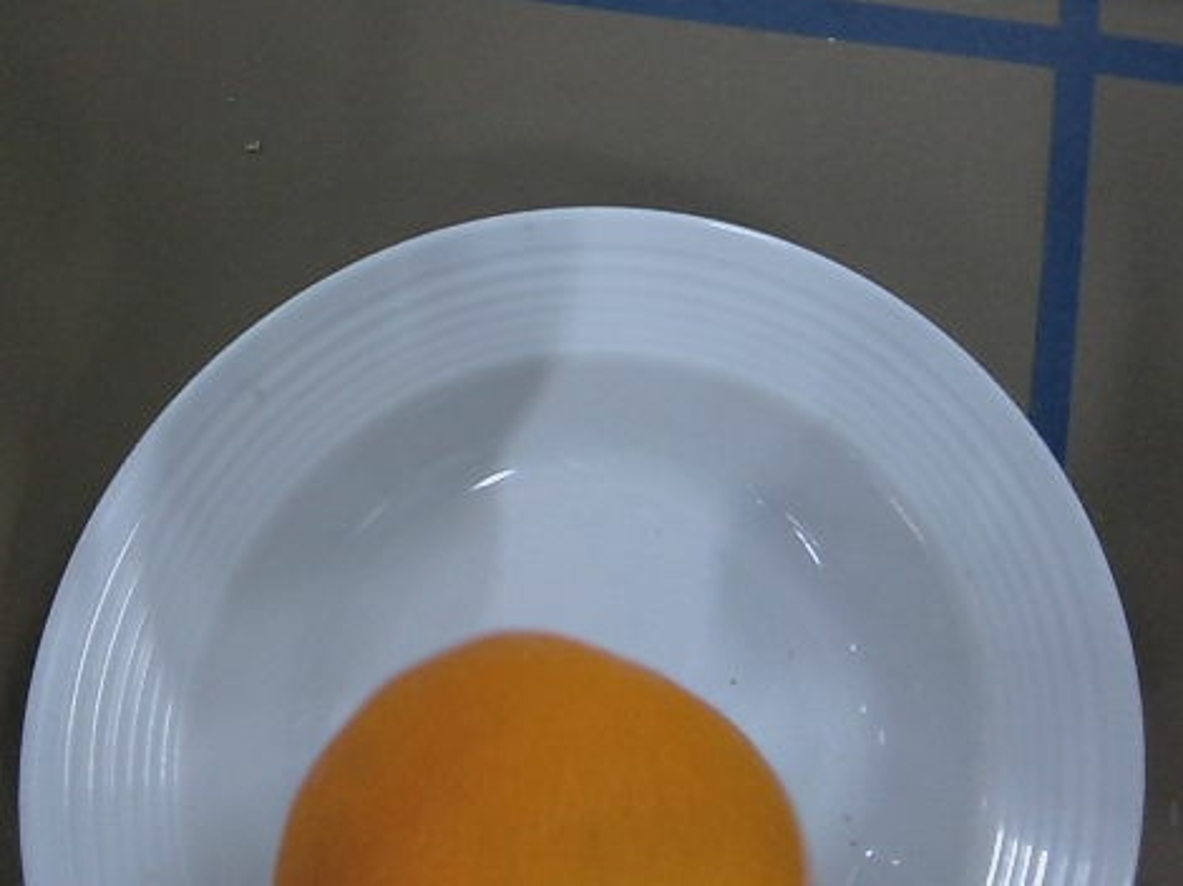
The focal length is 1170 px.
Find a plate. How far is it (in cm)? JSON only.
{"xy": [650, 434], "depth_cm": 25.5}
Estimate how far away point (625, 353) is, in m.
0.241
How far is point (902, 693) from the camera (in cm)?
25.5
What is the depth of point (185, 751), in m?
0.230
